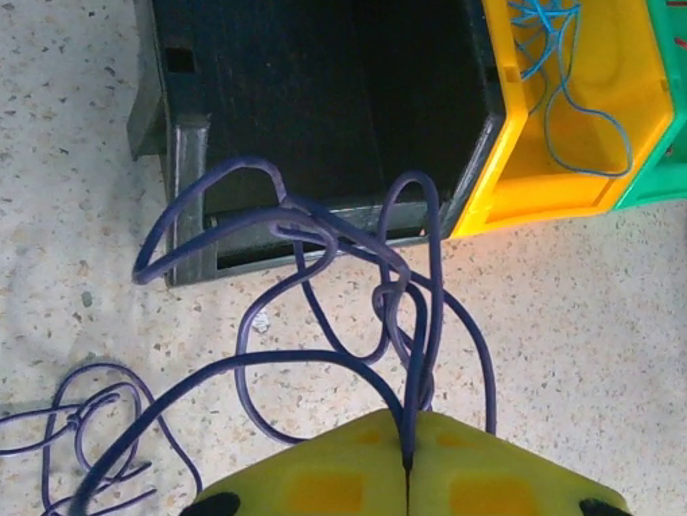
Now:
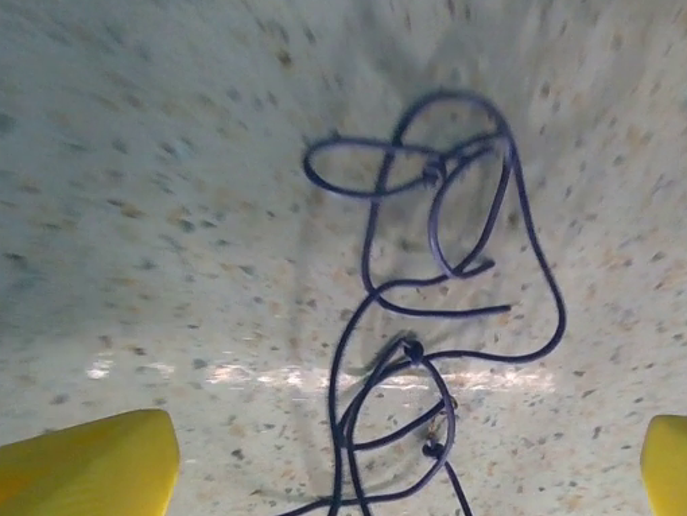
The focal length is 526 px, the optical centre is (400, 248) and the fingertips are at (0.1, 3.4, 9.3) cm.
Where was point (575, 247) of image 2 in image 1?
[210, 434]
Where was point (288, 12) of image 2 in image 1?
out of view
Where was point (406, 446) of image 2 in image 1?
out of view
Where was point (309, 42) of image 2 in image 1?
out of view
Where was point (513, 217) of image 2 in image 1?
[157, 429]
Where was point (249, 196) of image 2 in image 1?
out of view
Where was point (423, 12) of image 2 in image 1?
[59, 325]
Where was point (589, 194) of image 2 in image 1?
[208, 398]
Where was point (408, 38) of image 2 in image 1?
[52, 342]
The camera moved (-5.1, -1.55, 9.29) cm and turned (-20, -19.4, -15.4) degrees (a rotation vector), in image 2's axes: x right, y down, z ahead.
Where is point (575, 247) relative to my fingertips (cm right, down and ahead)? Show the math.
Same point in image 1: (210, 434)
Lens distortion: small
Corrected for the turn = (210, 434) rotated by (20, 19.4, 15.4) degrees = (385, 210)
Disparity in x = 385 - 575 = -190 px
Pixels from centre = 385 - 400 = -15 px
Depth = (focal length * move right - pixels from centre * move ahead) / disparity = (526 * (-5.1) - (-15) * 9.29) / (-190) = (-2682.6 - (-139.35)) / (-190) = -2543.25 / (-190) = 13.4 cm
Right of the camera = (x - centre x) * depth / focal length = (575 - 400) * 13.4 / 526 = 4.5 cm
Down from the camera = (y - centre y) * depth / focal length = (247 - 248) * 13.4 / 526 = 0.0 cm
From the fingertips = (right, down, depth) - fingertips = (4.5, 0.0, 13.4) - (0.1, 3.4, 9.3) = (4.4, -3.4, 4.1) cm
Between the fingers? no
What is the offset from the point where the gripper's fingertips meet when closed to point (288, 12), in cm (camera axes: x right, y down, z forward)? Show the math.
Same point in image 1: out of view, so can't triangulate
Estimated depth ~ 10.2 cm
Right of the camera = (x - centre x) * depth / focal length = (288 - 400) * 10.2 / 526 = -2.2 cm
Down from the camera = (y - centre y) * depth / focal length = (12 - 248) * 10.2 / 526 = -4.6 cm
From the fingertips = (right, down, depth) - fingertips = (-2.2, -4.6, 10.2) - (0.1, 3.4, 9.3) = (-2.3, -8.0, 0.9) cm
Between the fingers? no
